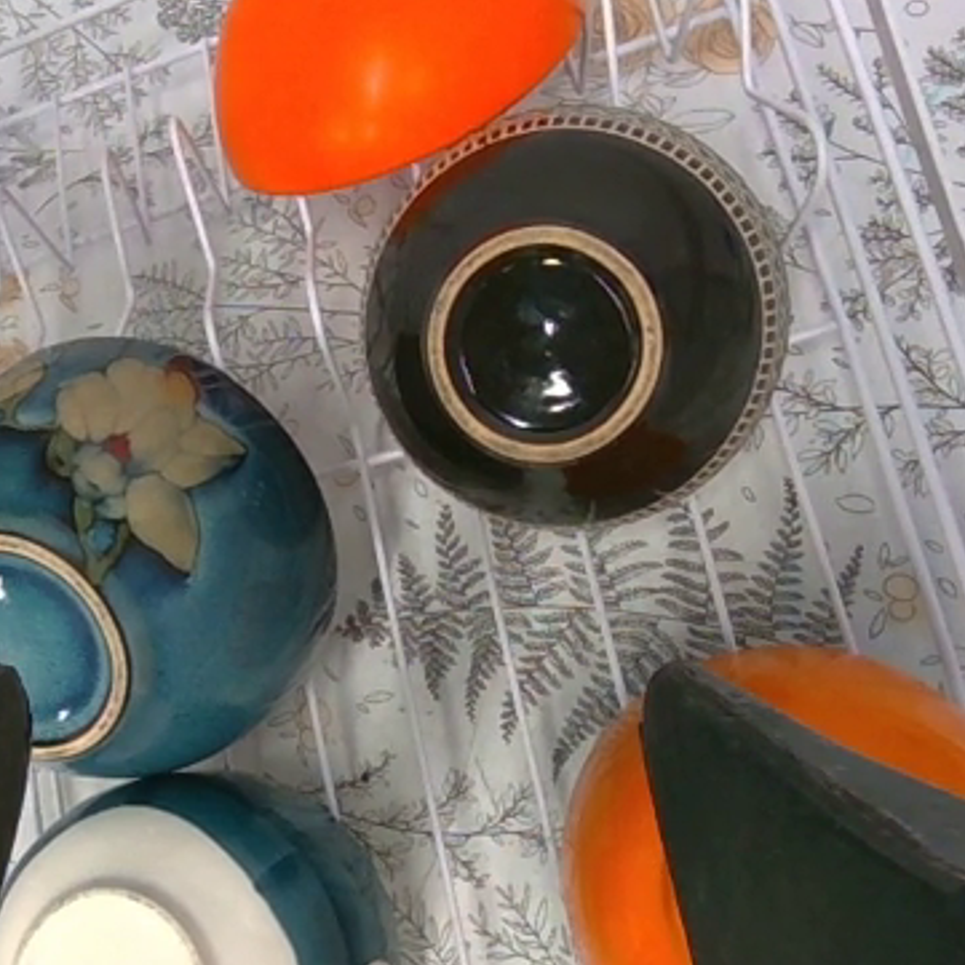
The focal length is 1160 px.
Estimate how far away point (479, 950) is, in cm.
34.2
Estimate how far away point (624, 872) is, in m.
0.270
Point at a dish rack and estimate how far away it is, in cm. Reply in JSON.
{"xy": [883, 538], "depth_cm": 32.9}
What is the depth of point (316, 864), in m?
0.300
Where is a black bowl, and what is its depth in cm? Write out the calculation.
Position in the image: (576, 290)
Edge pixels: (366, 347), (784, 283)
Apparent size = √((784 − 366)² + (347 − 283)²) = 423 px
Real size ≈ 10.0 cm
Distance = focal length × real size / apparent size = 1160 × 10.0 / 423 = 27.4 cm
